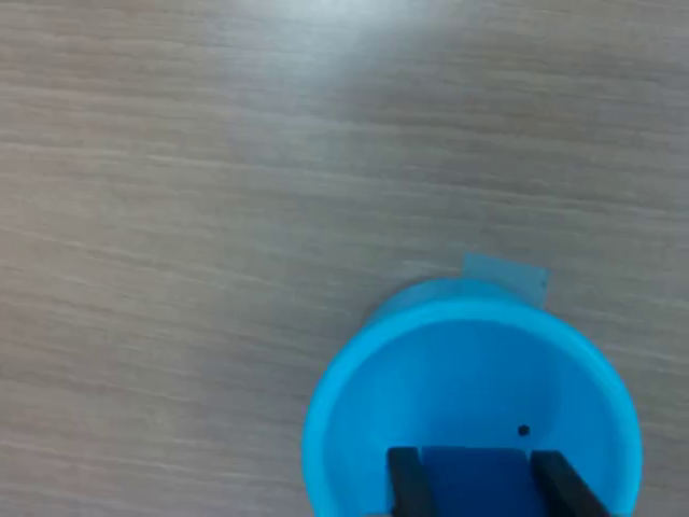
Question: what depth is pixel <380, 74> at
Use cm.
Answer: Around 25.1 cm.

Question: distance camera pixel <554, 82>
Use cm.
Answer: Estimated at 24.6 cm.

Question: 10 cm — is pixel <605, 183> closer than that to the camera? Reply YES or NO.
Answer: NO.

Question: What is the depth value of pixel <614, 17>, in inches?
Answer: It's 9.4 in away.

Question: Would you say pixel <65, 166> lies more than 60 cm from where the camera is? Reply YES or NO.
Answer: NO.

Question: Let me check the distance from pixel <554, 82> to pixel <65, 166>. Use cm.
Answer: roughly 19.5 cm

